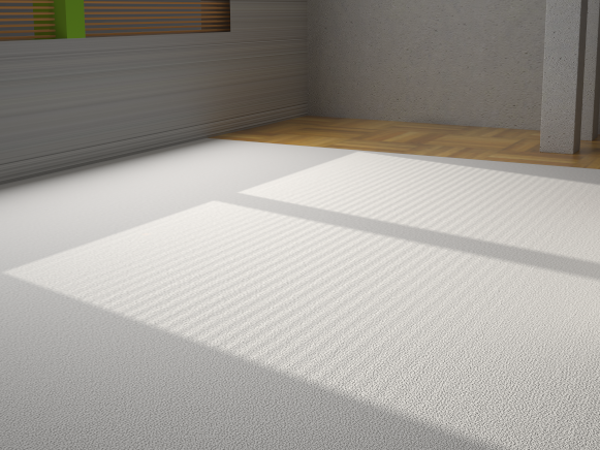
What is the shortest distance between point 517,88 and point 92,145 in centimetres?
297

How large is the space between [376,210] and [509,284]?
43.4 inches

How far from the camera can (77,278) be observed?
2925 millimetres

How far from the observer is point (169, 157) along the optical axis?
5.15m

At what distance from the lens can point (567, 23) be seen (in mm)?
5073

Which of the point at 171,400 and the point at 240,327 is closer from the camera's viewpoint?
the point at 171,400

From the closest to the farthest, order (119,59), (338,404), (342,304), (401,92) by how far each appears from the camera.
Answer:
(338,404), (342,304), (119,59), (401,92)

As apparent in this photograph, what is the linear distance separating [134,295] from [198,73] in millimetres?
3194

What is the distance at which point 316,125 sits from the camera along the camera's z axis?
21.3 ft

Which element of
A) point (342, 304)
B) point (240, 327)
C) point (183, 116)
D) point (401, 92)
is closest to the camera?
point (240, 327)

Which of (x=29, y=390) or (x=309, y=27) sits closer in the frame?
(x=29, y=390)

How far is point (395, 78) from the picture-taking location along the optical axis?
6658 millimetres

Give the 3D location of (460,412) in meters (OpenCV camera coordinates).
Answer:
(0.34, 0.40, 1.94)

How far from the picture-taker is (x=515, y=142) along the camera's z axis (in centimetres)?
567

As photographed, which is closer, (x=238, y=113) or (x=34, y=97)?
(x=34, y=97)

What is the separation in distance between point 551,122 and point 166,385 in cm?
373

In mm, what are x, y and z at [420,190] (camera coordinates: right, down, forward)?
(564, -161, 4226)

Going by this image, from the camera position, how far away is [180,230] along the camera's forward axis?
3.51m

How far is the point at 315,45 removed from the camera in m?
6.90

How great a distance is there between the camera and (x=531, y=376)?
2.12 m

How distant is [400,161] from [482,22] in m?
1.80

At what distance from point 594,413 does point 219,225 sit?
1.95m

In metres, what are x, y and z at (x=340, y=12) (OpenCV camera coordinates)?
(0.30, -1.59, 6.75)
